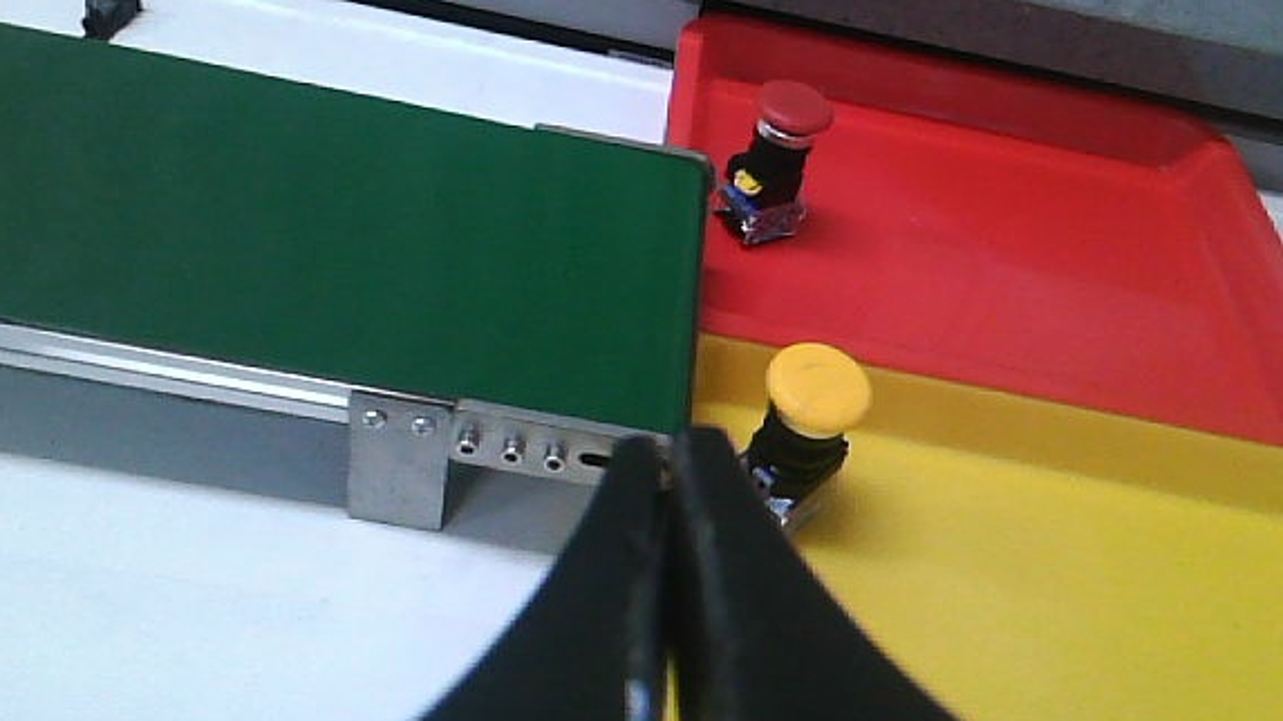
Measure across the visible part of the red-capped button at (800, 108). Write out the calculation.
True size ≈ 3.4 cm
Edges: (760, 108), (831, 108)
Size in pixels = 831 - 760 = 71 px
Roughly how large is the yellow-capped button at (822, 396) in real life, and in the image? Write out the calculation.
True size ≈ 3.5 cm
Edges: (797, 345), (841, 433)
Size in pixels = sqrt((841 - 797)^2 + (433 - 345)^2) = 98 px
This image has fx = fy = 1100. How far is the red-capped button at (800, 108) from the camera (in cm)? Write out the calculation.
Depth = focal length * true size / size in pixels = 1100 * 3.4 / 71 = 52.7 cm
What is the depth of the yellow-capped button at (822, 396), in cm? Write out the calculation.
Depth = focal length * true size / size in pixels = 1100 * 3.5 / 98 = 39.3 cm
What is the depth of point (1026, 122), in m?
0.64
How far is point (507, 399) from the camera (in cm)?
35.8
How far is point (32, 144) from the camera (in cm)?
40.4
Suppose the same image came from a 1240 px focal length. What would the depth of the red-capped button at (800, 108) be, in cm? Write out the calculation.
Depth = focal length * true size / size in pixels = 1240 * 3.4 / 71 = 59.4 cm
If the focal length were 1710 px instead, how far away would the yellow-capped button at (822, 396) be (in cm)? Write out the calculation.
Depth = focal length * true size / size in pixels = 1710 * 3.5 / 98 = 61.1 cm
